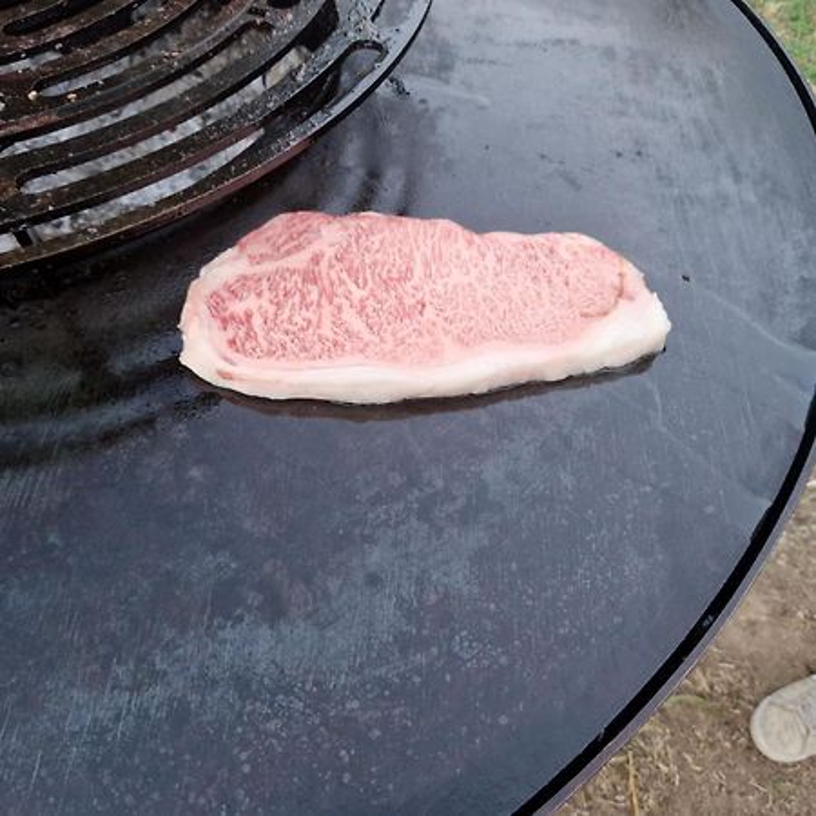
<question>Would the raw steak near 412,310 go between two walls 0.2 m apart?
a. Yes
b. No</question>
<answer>a. Yes</answer>
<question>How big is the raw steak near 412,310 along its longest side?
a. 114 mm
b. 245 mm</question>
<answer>b. 245 mm</answer>
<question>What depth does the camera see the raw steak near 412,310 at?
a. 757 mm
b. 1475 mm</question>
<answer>a. 757 mm</answer>
